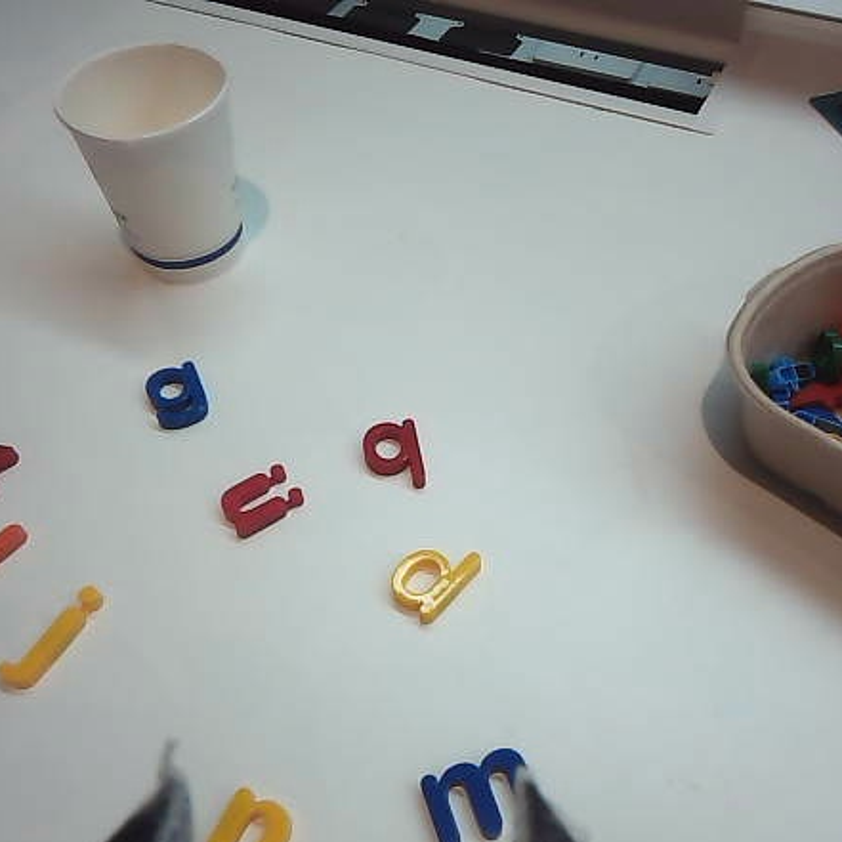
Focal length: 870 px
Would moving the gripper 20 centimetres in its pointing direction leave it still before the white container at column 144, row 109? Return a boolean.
true
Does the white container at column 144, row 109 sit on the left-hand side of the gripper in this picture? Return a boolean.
true
